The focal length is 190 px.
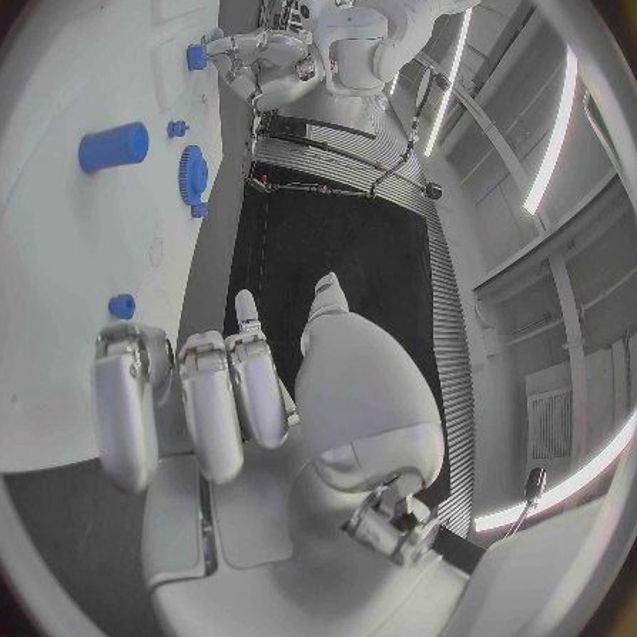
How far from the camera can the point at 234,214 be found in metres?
0.505

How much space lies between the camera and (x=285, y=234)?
874mm

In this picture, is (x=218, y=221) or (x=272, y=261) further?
(x=272, y=261)

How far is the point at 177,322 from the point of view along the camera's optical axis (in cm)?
20.2

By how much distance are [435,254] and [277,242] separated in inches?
43.07

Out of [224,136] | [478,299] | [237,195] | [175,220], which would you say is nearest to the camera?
[175,220]

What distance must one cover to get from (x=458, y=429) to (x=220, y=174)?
62.53 inches

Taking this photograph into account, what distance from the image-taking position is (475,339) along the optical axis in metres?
1.216

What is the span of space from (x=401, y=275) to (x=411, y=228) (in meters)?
0.311

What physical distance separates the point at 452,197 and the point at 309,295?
1.859 m

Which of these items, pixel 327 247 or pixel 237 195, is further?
pixel 327 247

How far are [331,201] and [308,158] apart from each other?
223 mm

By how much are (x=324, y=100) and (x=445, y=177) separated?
1.861m

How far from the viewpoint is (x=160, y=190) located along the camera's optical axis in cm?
12.6

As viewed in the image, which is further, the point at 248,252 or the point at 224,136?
the point at 248,252

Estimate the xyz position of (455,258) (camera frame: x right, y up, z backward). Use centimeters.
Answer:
(114.4, 38.6, -134.7)

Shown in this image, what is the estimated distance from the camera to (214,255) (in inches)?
13.90

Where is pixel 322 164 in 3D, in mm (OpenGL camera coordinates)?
(30, 655, -897)

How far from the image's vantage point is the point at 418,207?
120.6 centimetres

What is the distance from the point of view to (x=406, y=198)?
117.9 cm

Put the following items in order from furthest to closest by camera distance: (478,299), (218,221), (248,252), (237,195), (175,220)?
1. (478,299)
2. (248,252)
3. (237,195)
4. (218,221)
5. (175,220)

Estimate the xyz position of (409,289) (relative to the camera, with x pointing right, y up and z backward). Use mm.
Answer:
(539, 131, -1063)

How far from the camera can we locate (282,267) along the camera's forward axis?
0.855 m
